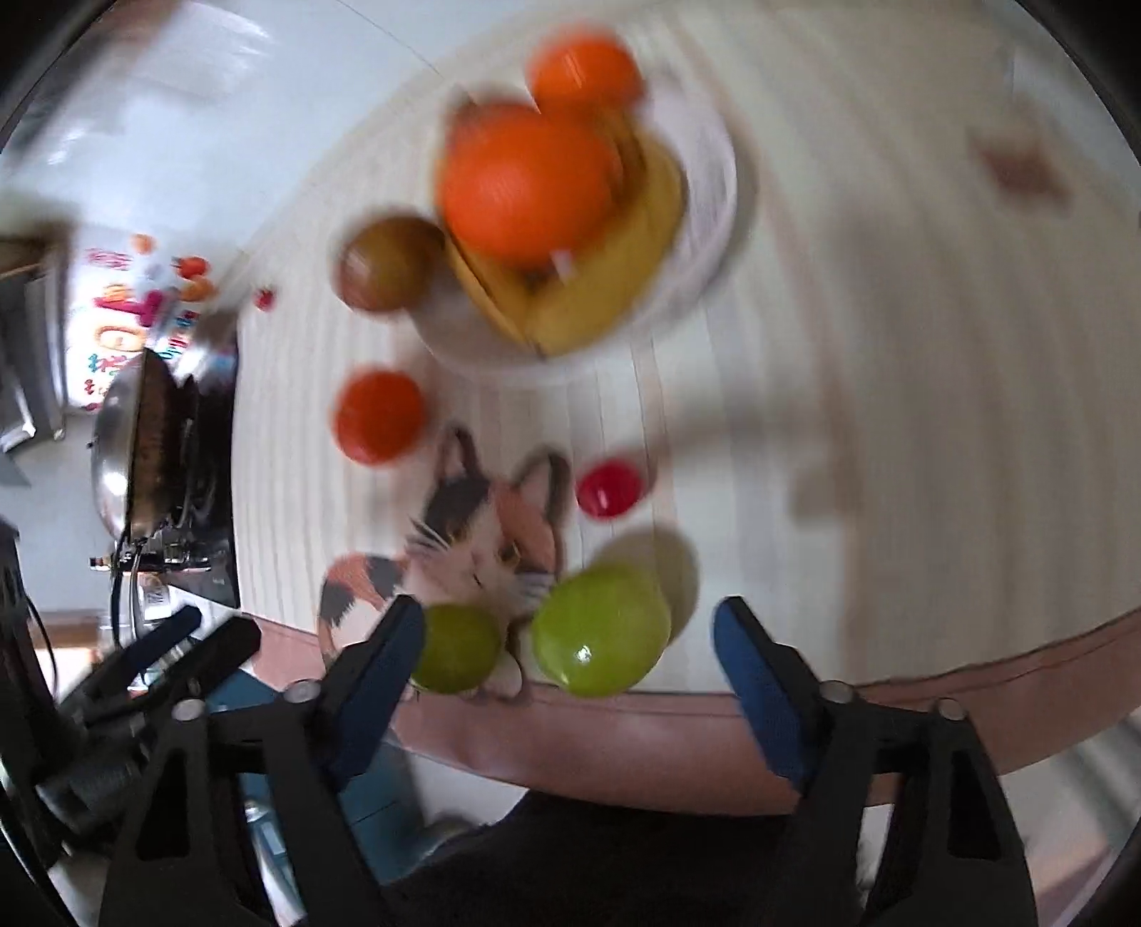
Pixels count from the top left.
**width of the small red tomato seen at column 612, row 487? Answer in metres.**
0.03 m.

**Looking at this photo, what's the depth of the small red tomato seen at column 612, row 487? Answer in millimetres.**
191 mm.

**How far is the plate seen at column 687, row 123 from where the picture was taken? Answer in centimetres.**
17 cm.

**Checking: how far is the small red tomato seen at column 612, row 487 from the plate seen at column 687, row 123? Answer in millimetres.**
201 mm.

